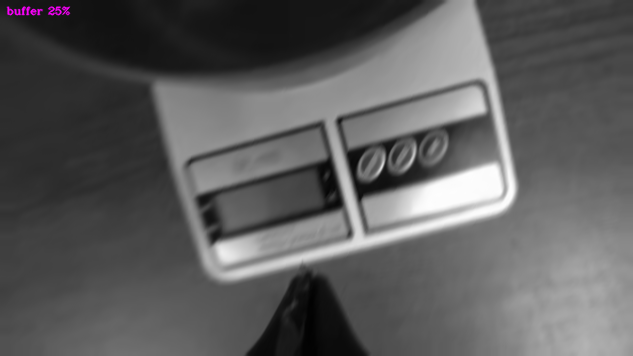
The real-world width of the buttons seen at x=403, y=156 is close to 1.2 cm.
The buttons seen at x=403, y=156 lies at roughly 14.7 cm from the camera.
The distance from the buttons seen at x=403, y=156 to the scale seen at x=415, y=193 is 1.8 cm.
